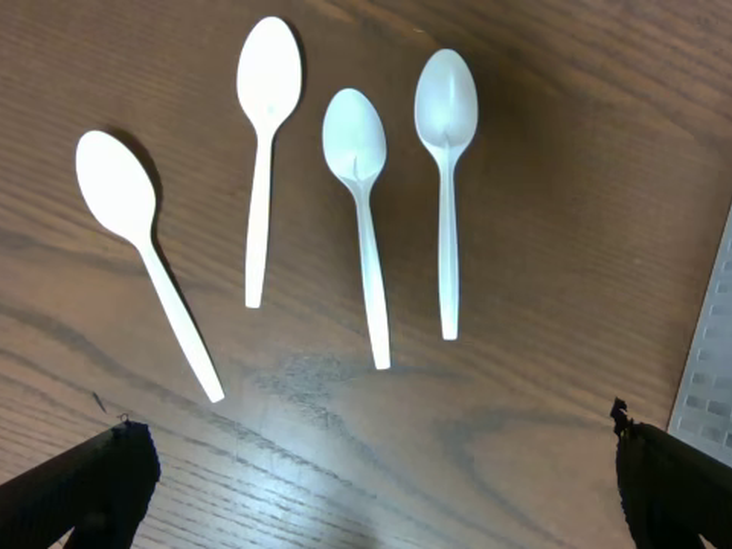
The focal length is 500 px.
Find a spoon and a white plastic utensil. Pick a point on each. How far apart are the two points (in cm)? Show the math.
Spoon: at (446, 99), depth ≈ 29.0 cm
White plastic utensil: at (270, 66), depth ≈ 29.0 cm
Gap in the image plane ≈ 10.5 cm
Depth gap = 29.0 − 29.0 = 0.0 cm
Distance = √(gap in the image plane² + depth gap²) = √(10.5² + 0.0²) = 10.5 cm
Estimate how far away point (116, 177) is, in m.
0.282
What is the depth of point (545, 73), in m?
0.303
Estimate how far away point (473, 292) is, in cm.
29.3
